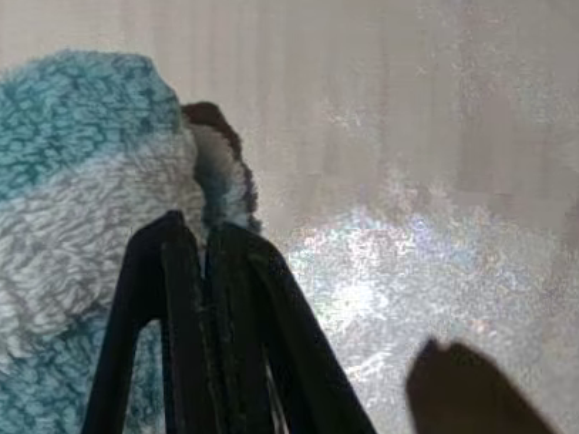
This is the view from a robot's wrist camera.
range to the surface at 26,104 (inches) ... 8
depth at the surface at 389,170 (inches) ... 10
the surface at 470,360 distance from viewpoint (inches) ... 9
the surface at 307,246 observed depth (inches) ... 10
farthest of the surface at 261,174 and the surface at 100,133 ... surface at 261,174
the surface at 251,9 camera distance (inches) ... 11
